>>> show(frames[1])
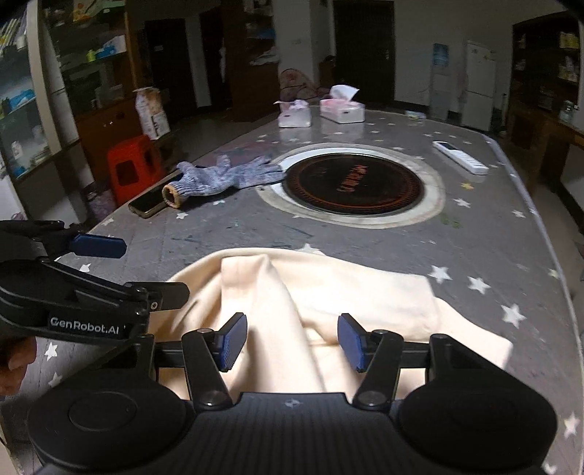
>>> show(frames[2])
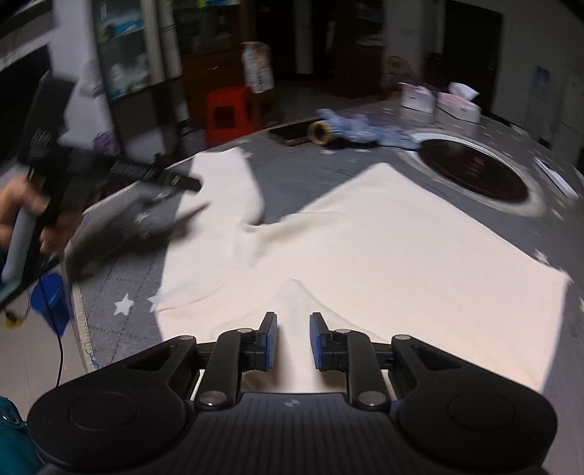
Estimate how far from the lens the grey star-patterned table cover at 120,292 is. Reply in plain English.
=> 0.212 m or so.
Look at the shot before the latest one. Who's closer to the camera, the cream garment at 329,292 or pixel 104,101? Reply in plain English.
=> the cream garment at 329,292
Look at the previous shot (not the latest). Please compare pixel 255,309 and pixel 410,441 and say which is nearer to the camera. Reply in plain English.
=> Pixel 410,441 is nearer the lens.
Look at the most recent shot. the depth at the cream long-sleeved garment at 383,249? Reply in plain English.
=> 0.233 m, roughly.
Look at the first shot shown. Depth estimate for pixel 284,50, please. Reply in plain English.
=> Maybe 3.242 m.
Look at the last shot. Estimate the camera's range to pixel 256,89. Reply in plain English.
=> It's about 1.897 m away.
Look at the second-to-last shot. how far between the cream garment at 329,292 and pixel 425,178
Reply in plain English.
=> Straight line: 0.330 m.
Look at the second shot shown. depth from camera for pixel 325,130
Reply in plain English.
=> The camera is 0.403 m from pixel 325,130.
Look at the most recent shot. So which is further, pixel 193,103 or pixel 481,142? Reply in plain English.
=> Pixel 193,103 lies farther out.
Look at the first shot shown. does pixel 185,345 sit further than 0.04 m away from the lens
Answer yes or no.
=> Yes
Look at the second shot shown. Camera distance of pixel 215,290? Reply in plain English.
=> Roughly 0.205 m from the viewpoint.
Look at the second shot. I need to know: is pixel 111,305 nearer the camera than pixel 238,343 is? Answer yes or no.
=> No
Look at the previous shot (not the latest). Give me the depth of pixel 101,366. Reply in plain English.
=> 0.060 m.
